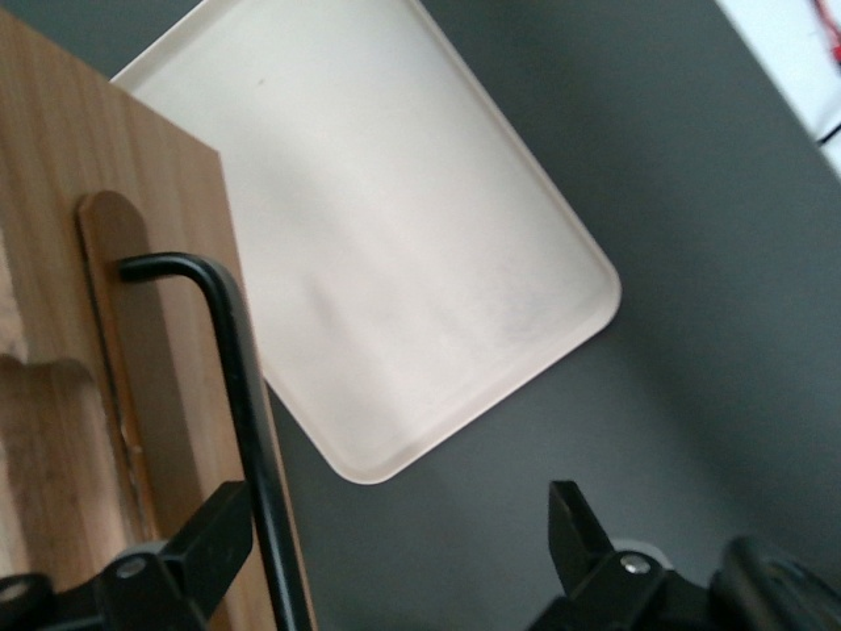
Q1. Is the black bar handle at pixel [245, 434] right of the gripper or left of it? Answer in a sentence.
A1. To center on the black bar handle at pixel [245, 434], the arm must translate left.

Q2. Please tell me how far I should go up or down in the end effector's frame to center on the black bar handle at pixel [245, 434]. Answer in cm. Answer in a sentence.
A2. Aligning the fingers with the black bar handle at pixel [245, 434], as seen in the wrist camera, takes a vertical move of 1.7 cm up.

